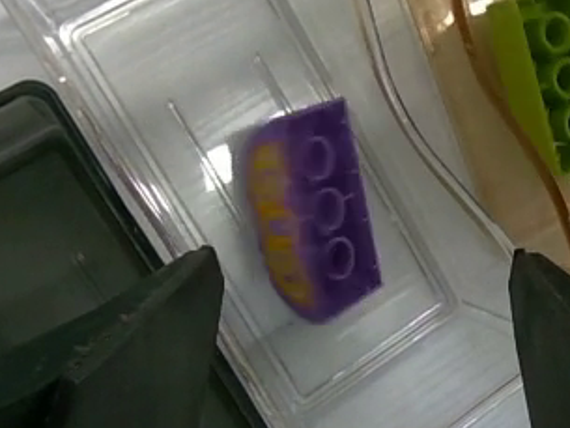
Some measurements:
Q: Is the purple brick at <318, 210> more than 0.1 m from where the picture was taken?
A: yes
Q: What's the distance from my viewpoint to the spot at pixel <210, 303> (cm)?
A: It's 14.8 cm away.
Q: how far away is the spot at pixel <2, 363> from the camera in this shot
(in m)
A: Maybe 0.097 m.
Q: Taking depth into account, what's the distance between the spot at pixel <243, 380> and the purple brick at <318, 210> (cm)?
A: Just about 6.5 cm.
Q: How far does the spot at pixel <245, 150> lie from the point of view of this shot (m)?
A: I'd say 0.225 m.
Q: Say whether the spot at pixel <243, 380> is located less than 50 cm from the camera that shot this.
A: yes
